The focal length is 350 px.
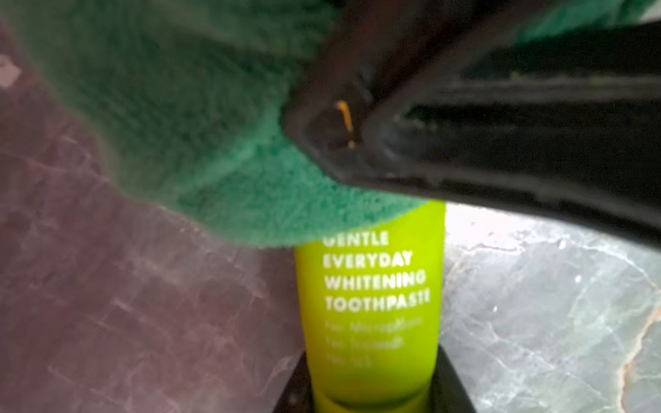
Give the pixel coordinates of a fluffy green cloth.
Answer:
(174, 44)

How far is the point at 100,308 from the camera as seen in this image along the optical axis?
0.341 feet

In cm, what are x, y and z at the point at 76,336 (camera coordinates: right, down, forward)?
(-6.7, 3.2, 10.7)

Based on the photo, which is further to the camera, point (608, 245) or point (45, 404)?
point (45, 404)

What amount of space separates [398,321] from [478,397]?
0.054 meters

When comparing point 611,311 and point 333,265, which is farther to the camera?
point 611,311

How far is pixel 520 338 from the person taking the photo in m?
0.100

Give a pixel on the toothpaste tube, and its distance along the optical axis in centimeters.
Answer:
(371,315), 7.3 centimeters

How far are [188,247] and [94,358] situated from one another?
0.041 metres

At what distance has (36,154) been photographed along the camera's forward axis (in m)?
0.093

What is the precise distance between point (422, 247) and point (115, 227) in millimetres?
77

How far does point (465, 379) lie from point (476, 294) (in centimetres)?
2.5

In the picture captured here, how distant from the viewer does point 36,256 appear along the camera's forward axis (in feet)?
0.332

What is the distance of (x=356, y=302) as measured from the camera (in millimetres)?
73

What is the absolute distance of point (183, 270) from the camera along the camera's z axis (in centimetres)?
10.0

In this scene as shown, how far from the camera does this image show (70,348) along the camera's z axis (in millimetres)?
108

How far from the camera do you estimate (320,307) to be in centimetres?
7.6

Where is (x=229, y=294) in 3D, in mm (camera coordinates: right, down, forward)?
(-26, 21, 101)
